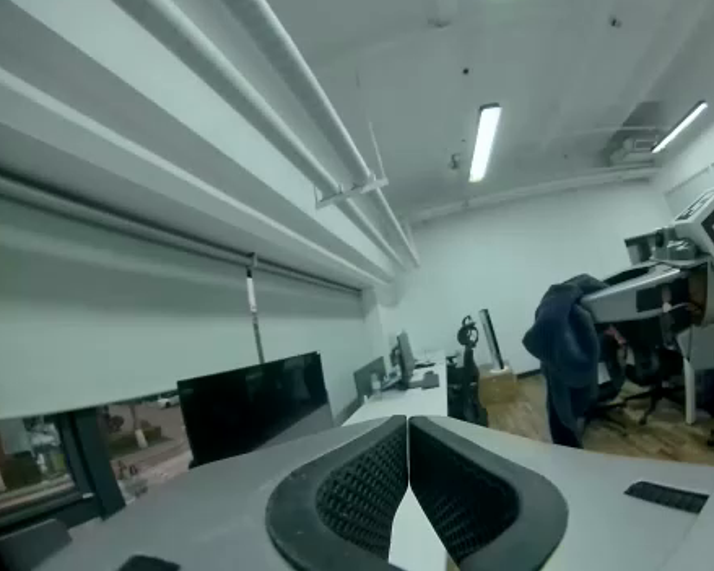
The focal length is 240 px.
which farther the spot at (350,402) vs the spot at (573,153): The spot at (573,153)
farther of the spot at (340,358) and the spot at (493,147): The spot at (493,147)
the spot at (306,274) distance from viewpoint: 1.94 m
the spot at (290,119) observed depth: 1.98 m
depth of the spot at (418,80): 1.90 m
